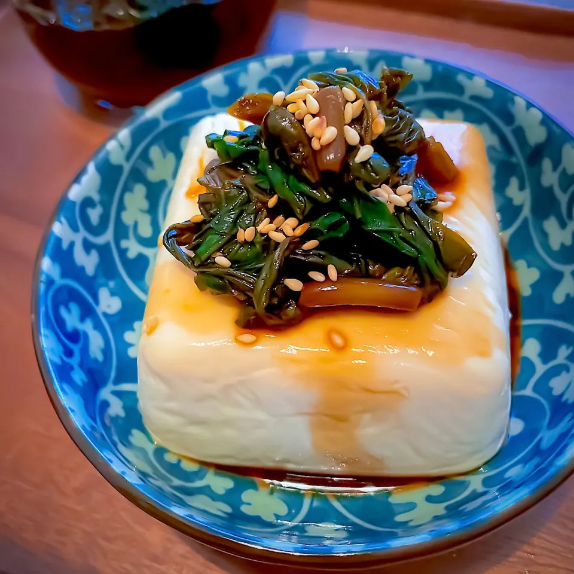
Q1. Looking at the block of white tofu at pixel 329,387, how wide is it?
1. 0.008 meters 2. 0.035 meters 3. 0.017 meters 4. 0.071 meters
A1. 4.

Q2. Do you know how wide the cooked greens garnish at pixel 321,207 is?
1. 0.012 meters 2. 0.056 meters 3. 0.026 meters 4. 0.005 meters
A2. 2.

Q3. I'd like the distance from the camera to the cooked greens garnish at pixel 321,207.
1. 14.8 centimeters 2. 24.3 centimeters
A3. 1.

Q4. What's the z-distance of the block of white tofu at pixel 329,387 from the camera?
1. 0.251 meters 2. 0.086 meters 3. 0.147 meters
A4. 3.

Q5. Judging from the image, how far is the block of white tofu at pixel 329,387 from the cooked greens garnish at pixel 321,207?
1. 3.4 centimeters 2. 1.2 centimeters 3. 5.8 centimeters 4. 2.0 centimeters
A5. 1.

